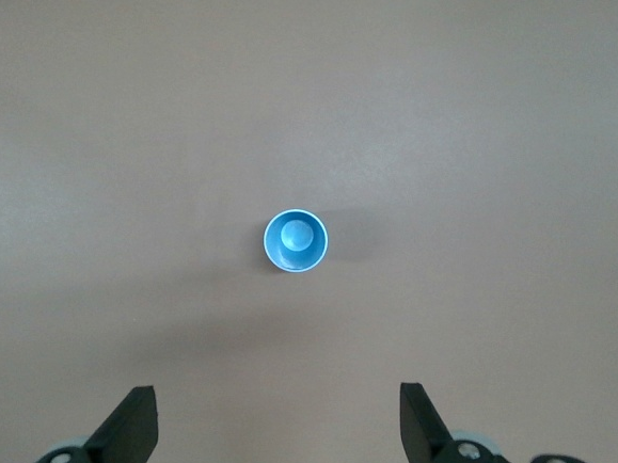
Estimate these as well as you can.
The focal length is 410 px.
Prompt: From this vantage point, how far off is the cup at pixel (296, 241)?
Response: Roughly 613 millimetres.

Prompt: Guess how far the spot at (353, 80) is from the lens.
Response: Roughly 599 millimetres.

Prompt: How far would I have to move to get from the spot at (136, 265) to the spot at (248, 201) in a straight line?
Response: Roughly 197 millimetres.

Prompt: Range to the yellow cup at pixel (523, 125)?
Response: Not in view.

